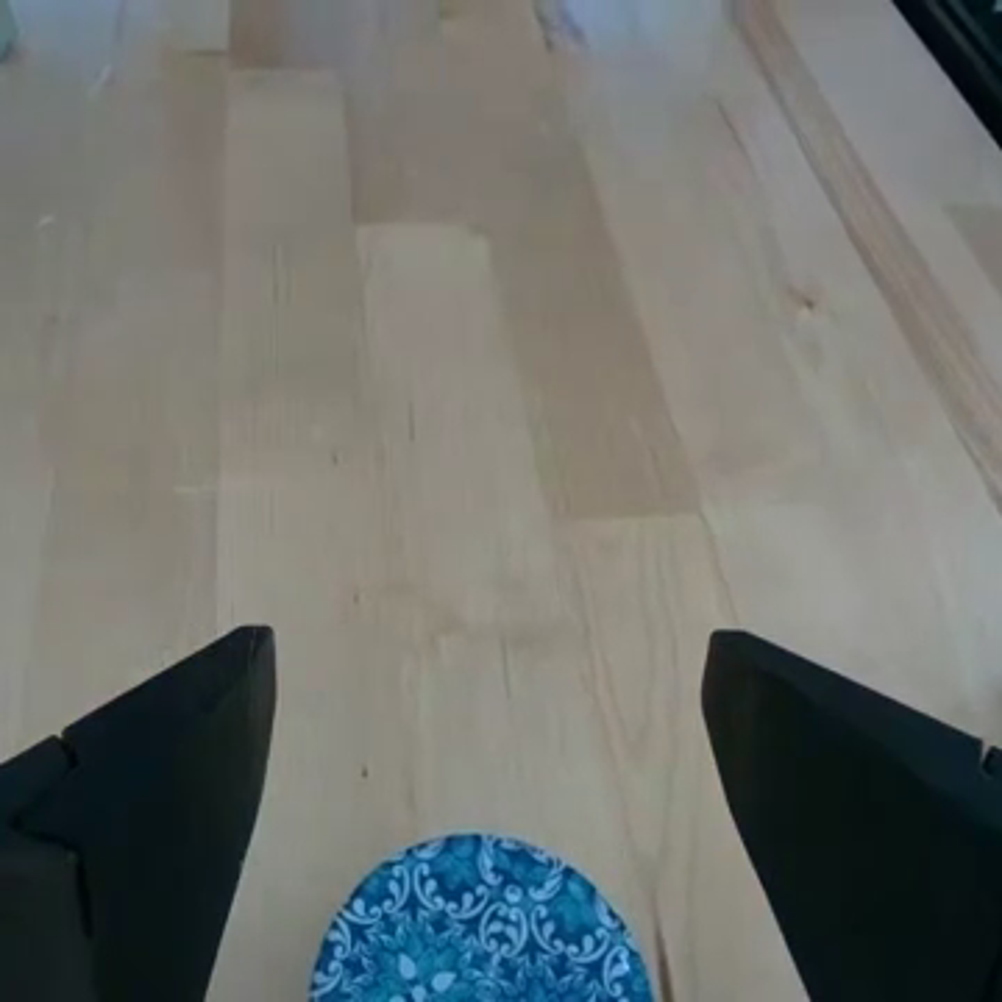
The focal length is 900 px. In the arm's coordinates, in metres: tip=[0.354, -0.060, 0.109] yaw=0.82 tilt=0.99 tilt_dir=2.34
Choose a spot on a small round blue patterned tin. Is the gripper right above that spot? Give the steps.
Small round blue patterned tin: at (471, 922)
Going straight down, the gripper lands at: (427, 855)
Gap right in the image ≈ 0.008 m
Gap up in the image ≈ -0.012 m
Image right, in the arm's axes = (cos(yaw), sin(yaw)) = (cos(0.82), sin(0.82)) = (0.682, 0.731)
Image up, in the arm's axes = (-sin(yaw), cos(yaw)) = (-0.731, 0.682)
Move = gap right × image right + gap up × image up = 0.008 × (0.682, 0.731) + (-0.012) × (-0.731, 0.682) = (0.014, -0.002) m
New position = tip + move = (0.354, -0.060) + (0.014, -0.002) = (0.368, -0.062) m
Distance to move = √(0.014² + (-0.002)²) = 0.014 m
Lined up (within 0.02 m)? 0.014 < 0.02, so yes
